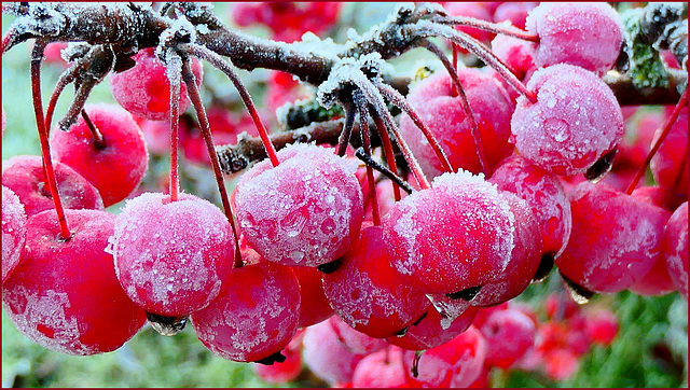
camera depth of the frosted crabapple near <451, 234> - 7 inches
required jaw opening for the frosted crabapple near <451, 234> - 1 inch
the red stem near <210, 149> observed depth - 7 inches
